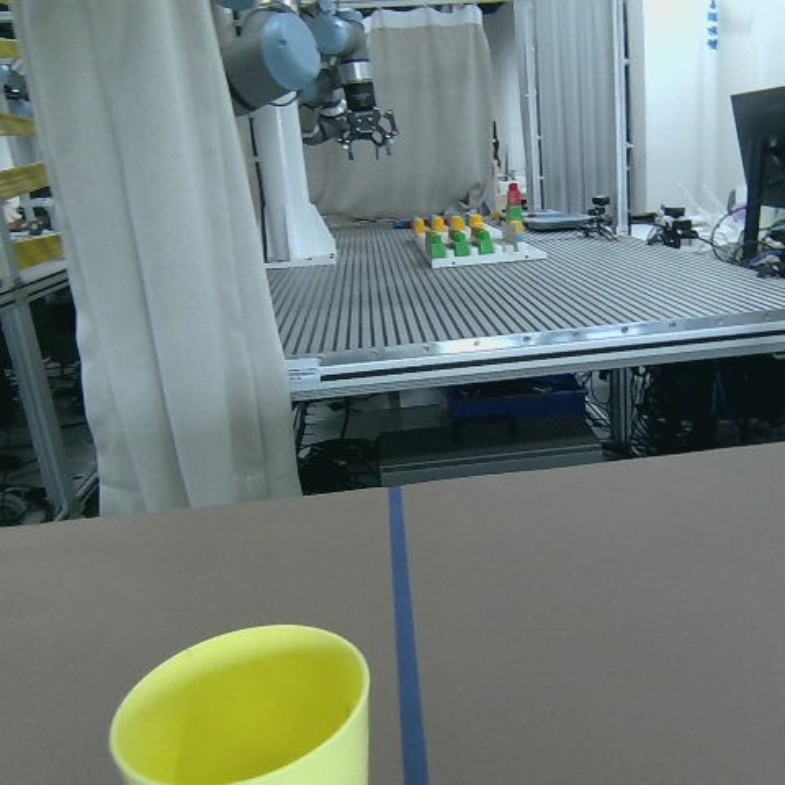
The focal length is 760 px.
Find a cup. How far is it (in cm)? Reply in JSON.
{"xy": [260, 704], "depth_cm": 27.2}
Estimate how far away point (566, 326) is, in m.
1.214
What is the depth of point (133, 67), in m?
0.921
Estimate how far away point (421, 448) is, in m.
1.514
